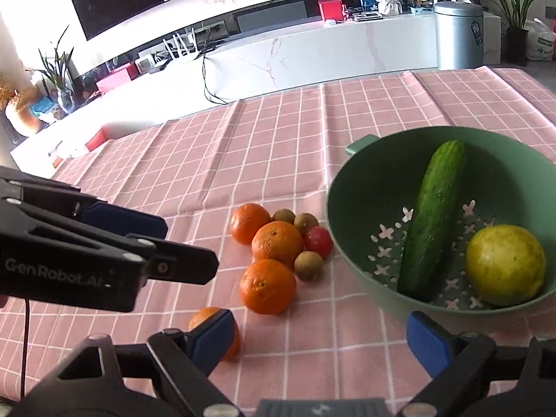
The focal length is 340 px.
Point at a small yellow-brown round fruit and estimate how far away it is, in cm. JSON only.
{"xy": [310, 264], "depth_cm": 28.3}
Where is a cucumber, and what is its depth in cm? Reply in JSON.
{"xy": [430, 235], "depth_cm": 24.7}
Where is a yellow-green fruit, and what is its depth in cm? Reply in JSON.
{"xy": [505, 262], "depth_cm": 20.7}
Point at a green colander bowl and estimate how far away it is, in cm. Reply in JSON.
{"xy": [512, 184], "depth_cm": 27.4}
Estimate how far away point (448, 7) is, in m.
1.249
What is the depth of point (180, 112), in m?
1.749
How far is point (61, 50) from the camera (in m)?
1.501
